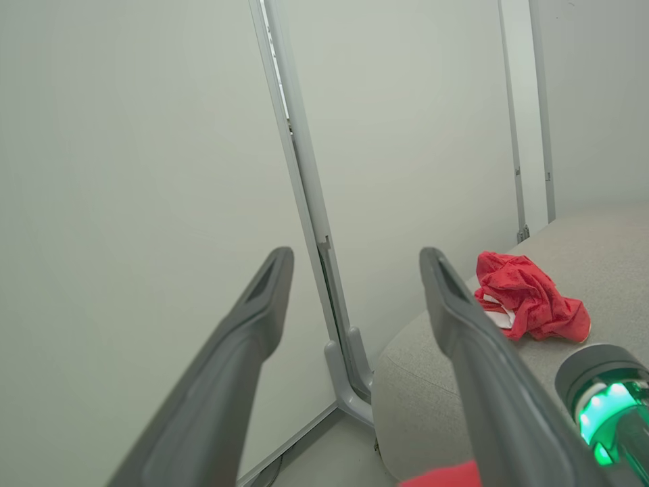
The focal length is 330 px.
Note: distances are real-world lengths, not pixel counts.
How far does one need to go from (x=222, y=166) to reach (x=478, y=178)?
96.1 centimetres

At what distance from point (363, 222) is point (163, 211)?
471 mm

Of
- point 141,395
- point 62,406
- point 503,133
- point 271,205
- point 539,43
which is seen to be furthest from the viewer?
point 503,133

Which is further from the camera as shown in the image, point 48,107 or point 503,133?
point 503,133

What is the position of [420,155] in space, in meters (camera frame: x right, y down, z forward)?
(0.301, -0.273, 0.991)

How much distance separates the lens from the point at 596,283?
1.717ft

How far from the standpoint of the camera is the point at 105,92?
1.801 feet

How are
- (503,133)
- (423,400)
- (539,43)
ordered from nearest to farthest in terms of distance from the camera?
(423,400), (539,43), (503,133)

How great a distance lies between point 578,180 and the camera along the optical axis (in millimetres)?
1102

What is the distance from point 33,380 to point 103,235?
0.23 meters

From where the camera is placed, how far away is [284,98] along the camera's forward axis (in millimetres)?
729

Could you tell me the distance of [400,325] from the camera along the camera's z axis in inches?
39.26

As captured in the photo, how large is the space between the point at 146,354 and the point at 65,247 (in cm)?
21.7

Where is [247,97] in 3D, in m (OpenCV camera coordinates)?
(-0.153, -0.295, 0.679)

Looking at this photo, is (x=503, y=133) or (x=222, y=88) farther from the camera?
(x=503, y=133)

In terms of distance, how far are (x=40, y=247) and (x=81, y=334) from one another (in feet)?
0.48

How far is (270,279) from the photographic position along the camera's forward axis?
0.09 meters

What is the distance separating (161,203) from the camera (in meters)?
0.61

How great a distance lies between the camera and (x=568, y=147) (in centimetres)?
109.5

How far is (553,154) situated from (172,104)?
4.182 feet

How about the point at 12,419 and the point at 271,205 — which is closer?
the point at 12,419

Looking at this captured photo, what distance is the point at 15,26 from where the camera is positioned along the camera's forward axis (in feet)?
1.57

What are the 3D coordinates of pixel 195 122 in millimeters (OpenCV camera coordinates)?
(-233, -222, 628)
